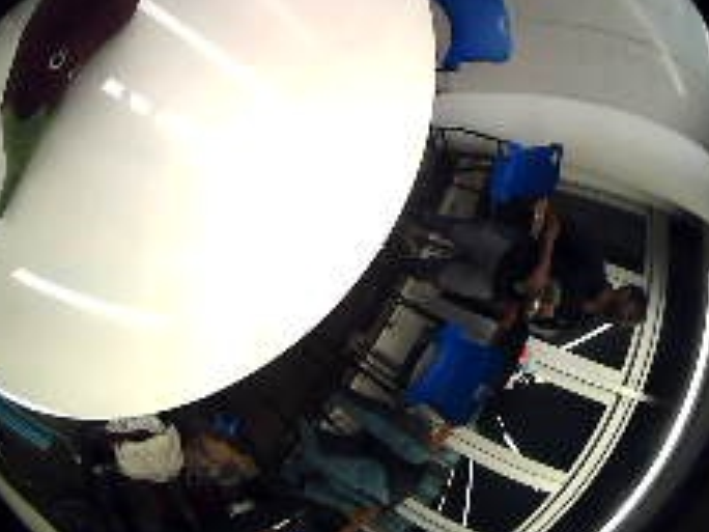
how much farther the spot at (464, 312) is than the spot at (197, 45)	163.1 cm
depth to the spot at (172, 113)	14.5 cm
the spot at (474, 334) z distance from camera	166.3 cm
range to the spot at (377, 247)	46.6 cm
